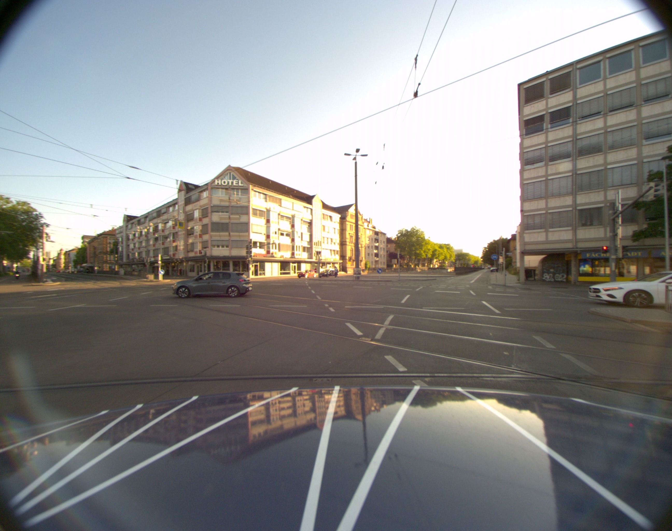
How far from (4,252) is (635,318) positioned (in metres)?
102

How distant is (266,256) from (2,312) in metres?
36.0

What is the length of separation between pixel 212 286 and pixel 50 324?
587 cm

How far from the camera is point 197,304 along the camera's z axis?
35.7 ft

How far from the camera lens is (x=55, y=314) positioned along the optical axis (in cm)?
856

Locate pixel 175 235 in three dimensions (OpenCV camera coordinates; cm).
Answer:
(-3513, -711, 5128)

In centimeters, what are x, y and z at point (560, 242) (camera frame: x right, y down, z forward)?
(2024, -237, 2143)

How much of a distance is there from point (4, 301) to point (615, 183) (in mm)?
41747

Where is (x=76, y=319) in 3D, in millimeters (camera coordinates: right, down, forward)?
(-8516, 1659, 7710)

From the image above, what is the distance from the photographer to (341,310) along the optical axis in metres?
9.25

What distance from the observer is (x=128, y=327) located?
6647mm

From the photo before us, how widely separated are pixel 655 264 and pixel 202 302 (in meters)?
32.5

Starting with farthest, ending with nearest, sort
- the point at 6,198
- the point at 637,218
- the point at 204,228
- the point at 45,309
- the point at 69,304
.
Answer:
the point at 6,198, the point at 204,228, the point at 637,218, the point at 69,304, the point at 45,309

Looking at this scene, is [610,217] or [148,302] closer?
[148,302]

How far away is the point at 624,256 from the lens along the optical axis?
15.9 meters

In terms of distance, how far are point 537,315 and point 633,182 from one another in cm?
2142

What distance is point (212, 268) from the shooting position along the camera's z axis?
135ft

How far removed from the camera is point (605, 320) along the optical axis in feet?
23.3

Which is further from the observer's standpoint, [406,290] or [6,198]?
[6,198]

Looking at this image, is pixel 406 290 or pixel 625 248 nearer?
pixel 406 290

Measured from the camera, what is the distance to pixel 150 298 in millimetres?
13273

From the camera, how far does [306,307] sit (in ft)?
32.6

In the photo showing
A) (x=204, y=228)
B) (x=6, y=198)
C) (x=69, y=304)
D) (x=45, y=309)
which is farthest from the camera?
(x=6, y=198)
